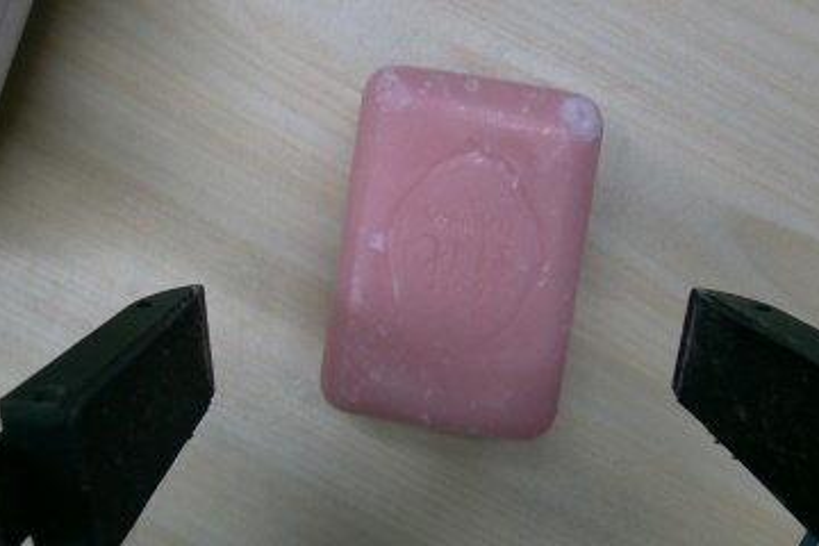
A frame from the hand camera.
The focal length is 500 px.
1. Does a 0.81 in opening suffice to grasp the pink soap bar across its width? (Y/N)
N
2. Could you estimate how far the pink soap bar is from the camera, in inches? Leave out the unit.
4.1
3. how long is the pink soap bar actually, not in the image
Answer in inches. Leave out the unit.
2.9
